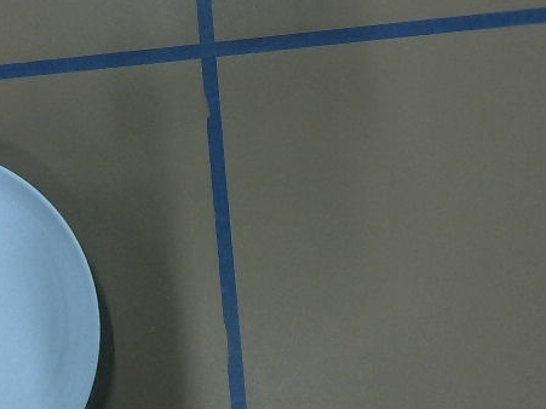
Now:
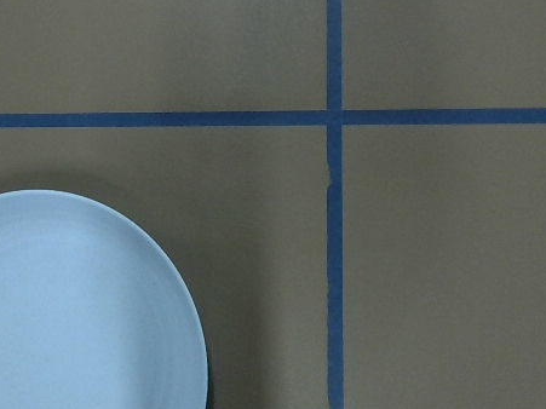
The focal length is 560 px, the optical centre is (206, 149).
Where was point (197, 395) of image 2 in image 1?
[94, 335]
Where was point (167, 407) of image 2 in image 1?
[68, 352]
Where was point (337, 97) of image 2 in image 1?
[208, 29]
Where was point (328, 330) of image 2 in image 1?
[219, 258]
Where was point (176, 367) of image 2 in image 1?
[72, 312]
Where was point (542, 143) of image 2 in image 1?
[404, 56]
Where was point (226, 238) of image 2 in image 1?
[113, 181]
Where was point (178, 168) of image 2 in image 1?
[58, 116]
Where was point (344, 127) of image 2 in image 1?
[218, 59]
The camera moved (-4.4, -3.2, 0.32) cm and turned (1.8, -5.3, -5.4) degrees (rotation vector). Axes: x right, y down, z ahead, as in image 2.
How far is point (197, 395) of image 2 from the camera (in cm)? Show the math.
Match in image 1: (94, 335)
Lens distortion: small
With the camera's turn undone = (94, 335) rotated by (-1.8, 5.3, 5.4) degrees = (128, 343)
Parallax in x = 128 − 197 = -69 px
Pixels from centre = 128 − 206 = -78 px
Depth = (focal length × move right − pixels from centre × move ahead) ÷ parallax = (560 × (-4.4) − (-78) × 0.32) ÷ (-69) = (-2464 − (-24.96)) ÷ (-69) = -2439.04 ÷ (-69) = 35.3 cm
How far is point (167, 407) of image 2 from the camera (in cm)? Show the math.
Match in image 1: (68, 352)
Lens distortion: small
With the camera's turn undone = (68, 352) rotated by (-1.8, 5.3, 5.4) degrees = (102, 356)
Parallax in x = 102 − 167 = -65 px
Pixels from centre = 102 − 206 = -104 px
Depth = (focal length × move right − pixels from centre × move ahead) ÷ parallax = (560 × (-4.4) − (-104) × 0.32) ÷ (-65) = (-2464 − (-33.28)) ÷ (-65) = -2430.72 ÷ (-65) = 37.4 cm
